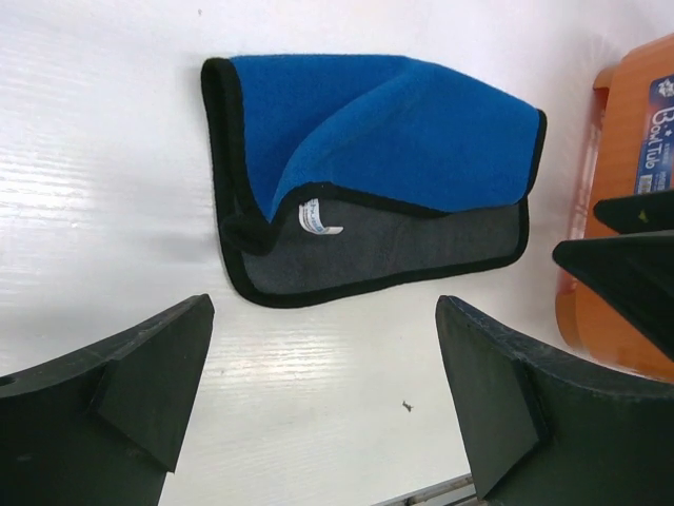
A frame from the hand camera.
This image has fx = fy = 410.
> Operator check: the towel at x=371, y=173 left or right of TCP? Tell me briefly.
Measured against the claw, the towel at x=371, y=173 lies right.
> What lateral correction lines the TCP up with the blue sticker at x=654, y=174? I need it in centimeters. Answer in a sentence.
I need to move sideways to line up with the blue sticker at x=654, y=174, and the move is 29.0 cm right.
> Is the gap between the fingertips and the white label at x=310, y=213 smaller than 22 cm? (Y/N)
Y
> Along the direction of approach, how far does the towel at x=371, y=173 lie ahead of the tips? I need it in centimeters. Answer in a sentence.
Depth-wise, along the approach, the towel at x=371, y=173 lies in front of the fingers by 14.0 cm.
